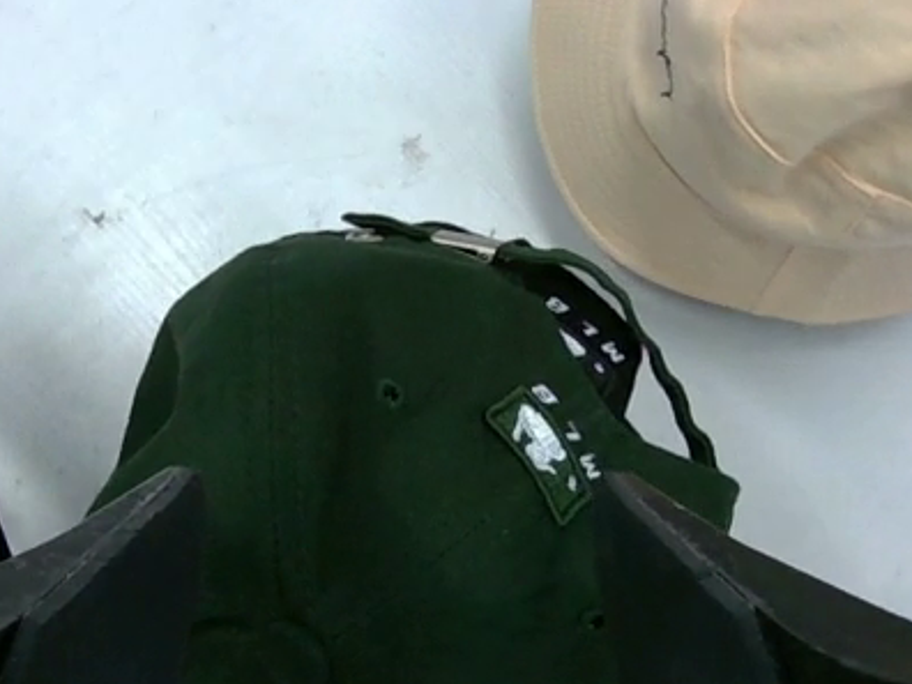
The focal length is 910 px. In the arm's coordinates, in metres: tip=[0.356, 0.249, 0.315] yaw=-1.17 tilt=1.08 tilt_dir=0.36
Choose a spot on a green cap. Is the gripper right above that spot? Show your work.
Green cap: at (390, 422)
Going straight down, the gripper lands at: (367, 494)
Gap right in the image ≈ 0.005 m
Gap up in the image ≈ 0.016 m
Image right, in the arm's axes = (cos(yaw), sin(yaw)) = (cos(-1.17), sin(-1.17)) = (0.390, -0.921)
Image up, in the arm's axes = (-sin(yaw), cos(yaw)) = (0.921, 0.390)
Move = gap right × image right + gap up × image up = 0.005 × (0.390, -0.921) + 0.016 × (0.921, 0.390) = (0.017, 0.002) m
Goal = tip + move = (0.356, 0.249) + (0.017, 0.002) = (0.373, 0.251) m
Distance to move = √(0.017² + 0.002²) = 0.017 m
Lined up (within 0.02 m)? 0.017 < 0.02, so yes
